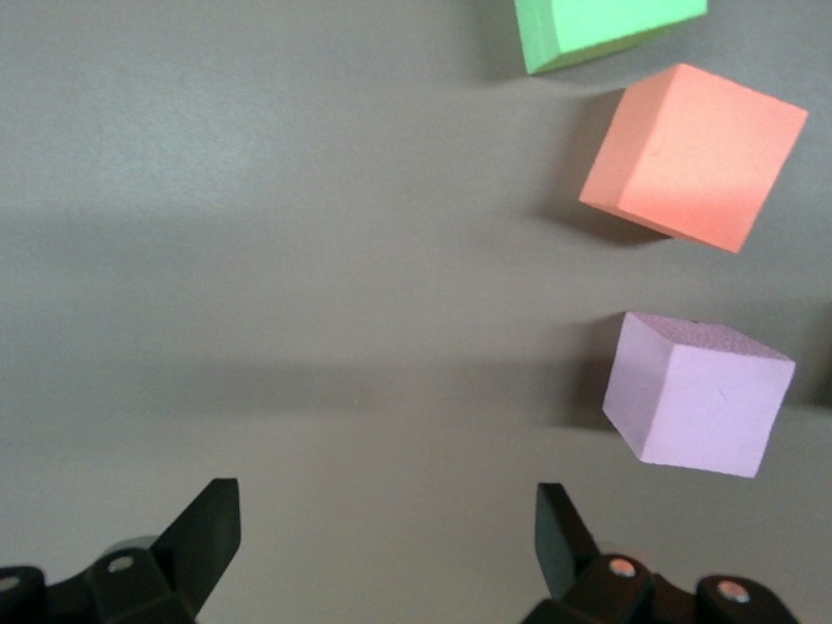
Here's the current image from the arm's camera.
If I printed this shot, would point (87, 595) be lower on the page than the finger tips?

yes

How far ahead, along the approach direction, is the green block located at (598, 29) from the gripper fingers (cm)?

5.3 centimeters

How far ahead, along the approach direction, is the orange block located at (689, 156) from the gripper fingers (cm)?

6.0 centimeters

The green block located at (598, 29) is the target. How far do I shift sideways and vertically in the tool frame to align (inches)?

right: 3.2 inches, then up: 6.9 inches

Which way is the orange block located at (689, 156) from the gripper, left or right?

right

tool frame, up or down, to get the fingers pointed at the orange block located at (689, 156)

up

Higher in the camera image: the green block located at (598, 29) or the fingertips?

the green block located at (598, 29)

